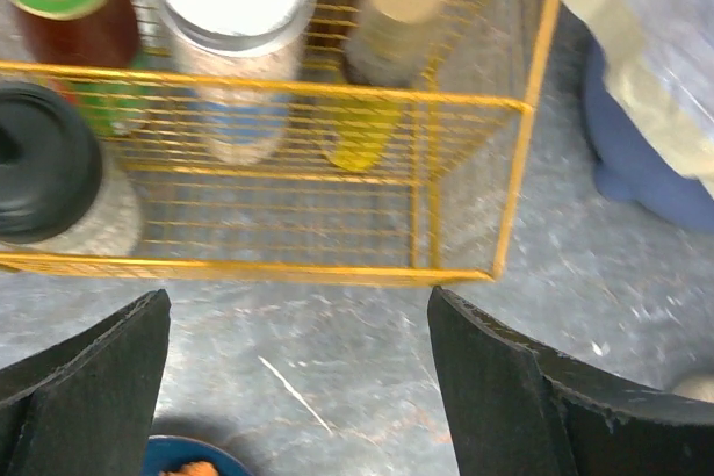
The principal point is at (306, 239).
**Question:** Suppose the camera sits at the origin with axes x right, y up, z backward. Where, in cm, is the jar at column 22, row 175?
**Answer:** -10.8, 2.4, -18.9

